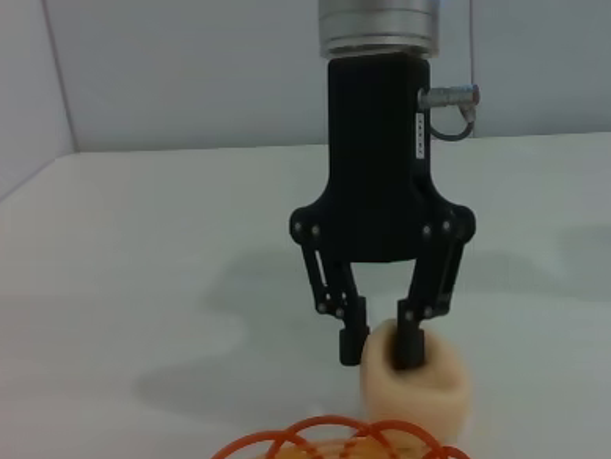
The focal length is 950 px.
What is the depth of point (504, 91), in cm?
85.3
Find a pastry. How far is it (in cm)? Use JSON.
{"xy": [418, 385], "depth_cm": 43.2}
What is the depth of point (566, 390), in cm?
49.0
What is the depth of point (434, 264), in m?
0.42
